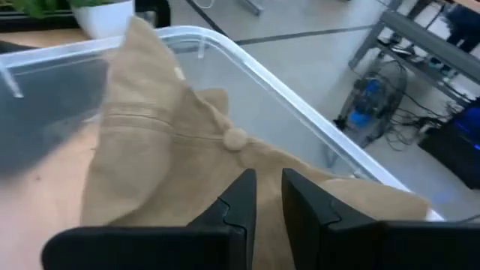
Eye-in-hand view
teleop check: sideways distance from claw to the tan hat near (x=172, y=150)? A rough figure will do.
left by 5 cm
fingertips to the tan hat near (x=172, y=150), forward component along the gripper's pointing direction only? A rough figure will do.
4 cm
